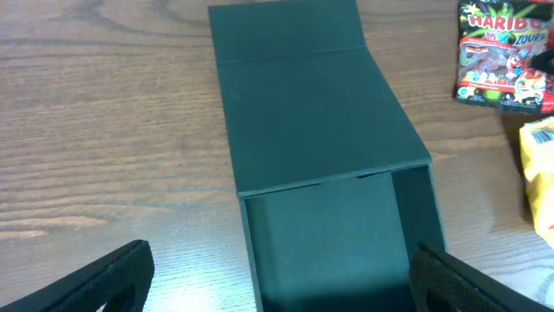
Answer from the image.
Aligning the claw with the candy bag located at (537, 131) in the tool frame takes 0.333 m right and 0.056 m down.
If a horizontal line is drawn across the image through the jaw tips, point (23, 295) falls below it.
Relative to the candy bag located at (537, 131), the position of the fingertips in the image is lower.
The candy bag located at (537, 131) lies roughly 0.429 m from the fingertips.
